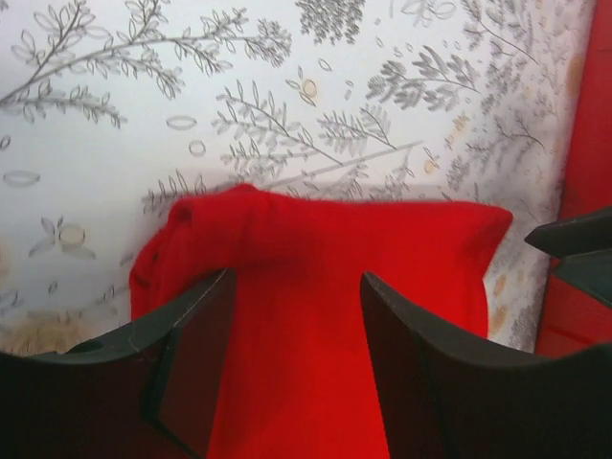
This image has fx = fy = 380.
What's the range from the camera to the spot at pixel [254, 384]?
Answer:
6.5 inches
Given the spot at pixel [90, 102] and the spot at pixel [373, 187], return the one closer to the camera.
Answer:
The spot at pixel [90, 102]
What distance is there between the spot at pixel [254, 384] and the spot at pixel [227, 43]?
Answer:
5.6 inches
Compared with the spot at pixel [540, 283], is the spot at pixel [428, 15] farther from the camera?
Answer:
No
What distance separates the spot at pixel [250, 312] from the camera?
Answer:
6.4 inches
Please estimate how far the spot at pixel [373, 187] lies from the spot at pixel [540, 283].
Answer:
12.3 inches
